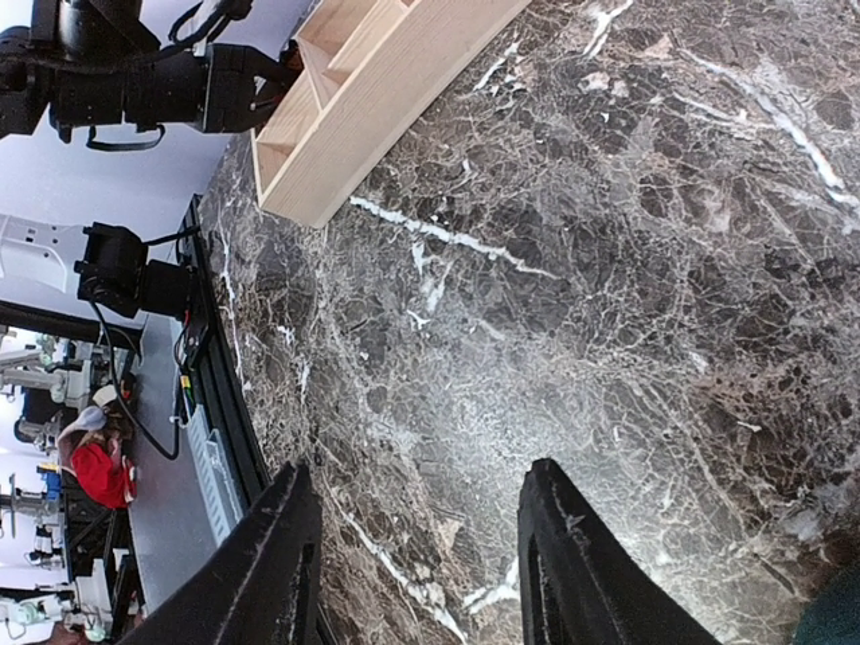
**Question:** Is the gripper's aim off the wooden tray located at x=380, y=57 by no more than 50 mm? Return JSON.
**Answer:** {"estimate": false}

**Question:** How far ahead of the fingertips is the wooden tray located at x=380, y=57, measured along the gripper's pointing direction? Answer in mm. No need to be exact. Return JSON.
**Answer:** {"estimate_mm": 225}

